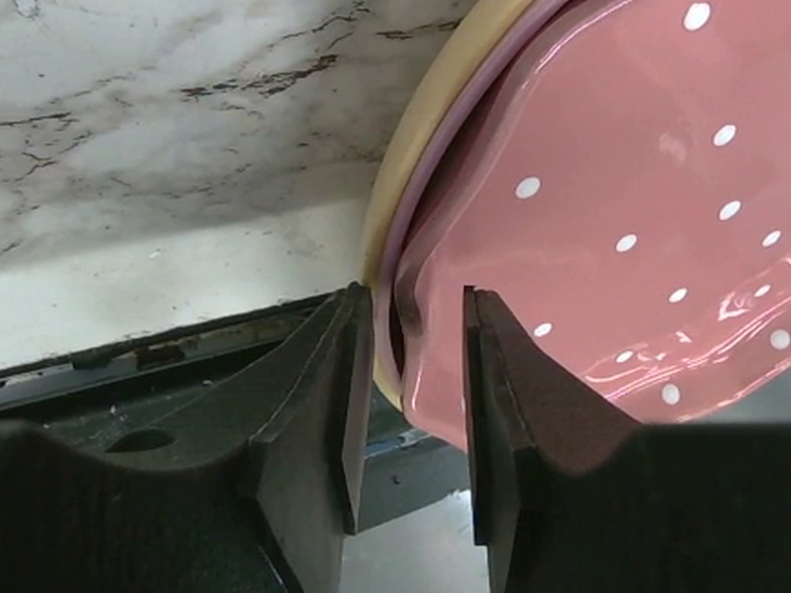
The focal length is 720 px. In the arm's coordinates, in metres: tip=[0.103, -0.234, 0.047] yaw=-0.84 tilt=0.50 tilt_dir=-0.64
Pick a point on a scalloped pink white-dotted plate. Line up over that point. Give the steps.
Scalloped pink white-dotted plate: at (757, 124)
Spot straight below the gripper: (411, 295)
Offset right in the picture ~ 0.094 m
Offset up in the picture ~ 0.012 m
Picture right, in the arm's axes = (cos(yaw), sin(yaw)) = (cos(-0.84), sin(-0.84)) = (0.667, -0.745)
Picture up, in the arm's axes = (-sin(yaw), cos(yaw)) = (0.745, 0.667)
Move = offset right * picture right + offset up * picture up = 0.094 * (0.667, -0.745) + 0.012 * (0.745, 0.667) = (0.072, -0.062) m
Target = tip + move = (0.103, -0.234) + (0.072, -0.062) = (0.175, -0.296) m
Distance to move = sqrt(0.072**2 + (-0.062)**2) = 0.095 m
Lined up before the move (within 0.02 m)? 0.095 >= 0.02, so no
